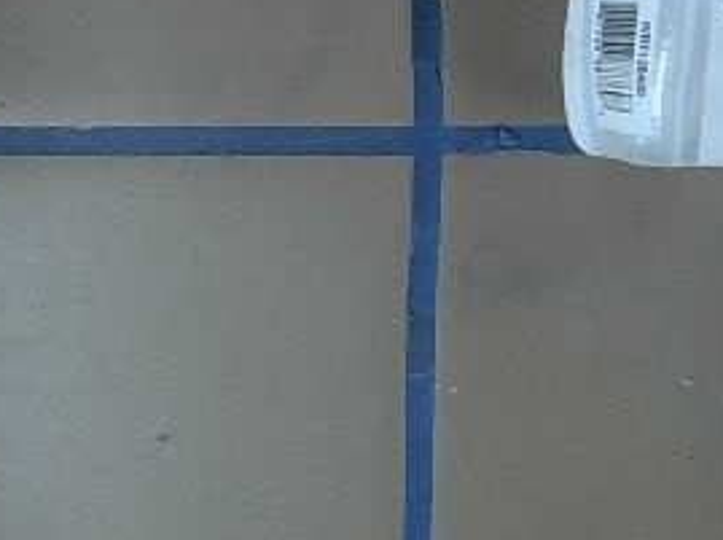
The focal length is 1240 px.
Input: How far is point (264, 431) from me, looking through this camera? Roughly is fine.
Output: 453 mm
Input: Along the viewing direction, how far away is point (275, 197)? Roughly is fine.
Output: 431 mm
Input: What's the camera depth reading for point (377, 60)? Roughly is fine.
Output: 420 mm
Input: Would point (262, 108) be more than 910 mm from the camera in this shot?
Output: nope
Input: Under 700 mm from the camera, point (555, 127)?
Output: yep
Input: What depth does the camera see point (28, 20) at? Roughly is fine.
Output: 415 mm
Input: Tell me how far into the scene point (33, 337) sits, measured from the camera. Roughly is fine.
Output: 444 mm
